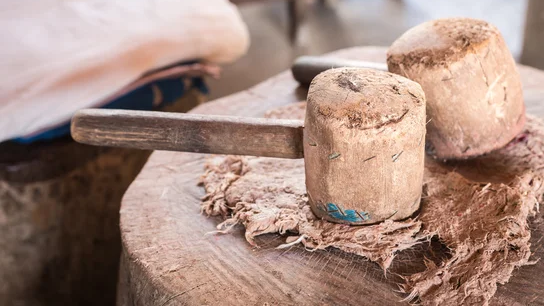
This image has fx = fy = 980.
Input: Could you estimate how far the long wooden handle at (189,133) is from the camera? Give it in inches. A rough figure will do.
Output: 41 in
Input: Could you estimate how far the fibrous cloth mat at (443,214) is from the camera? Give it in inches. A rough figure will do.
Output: 40 in
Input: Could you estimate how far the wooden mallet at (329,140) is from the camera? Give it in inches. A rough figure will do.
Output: 38 in
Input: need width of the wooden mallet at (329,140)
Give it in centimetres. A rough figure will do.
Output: 14 cm
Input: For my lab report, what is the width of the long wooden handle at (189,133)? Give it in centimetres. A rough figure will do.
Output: 4 cm
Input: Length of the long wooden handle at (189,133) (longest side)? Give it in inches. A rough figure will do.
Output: 10 in
